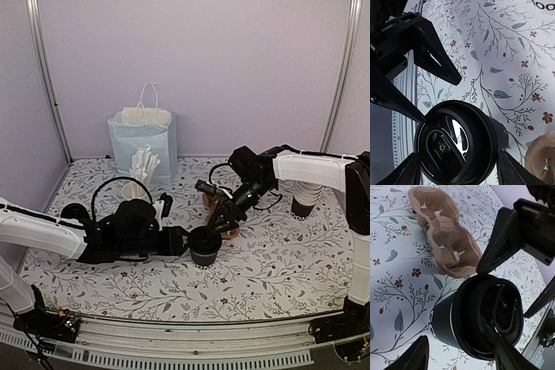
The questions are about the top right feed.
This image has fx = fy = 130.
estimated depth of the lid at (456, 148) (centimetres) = 10.2
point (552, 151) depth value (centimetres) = 14.2
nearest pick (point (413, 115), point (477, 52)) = point (413, 115)
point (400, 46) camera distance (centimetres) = 13.7
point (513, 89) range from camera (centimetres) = 20.1
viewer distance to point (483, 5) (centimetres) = 27.9
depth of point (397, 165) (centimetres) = 31.9
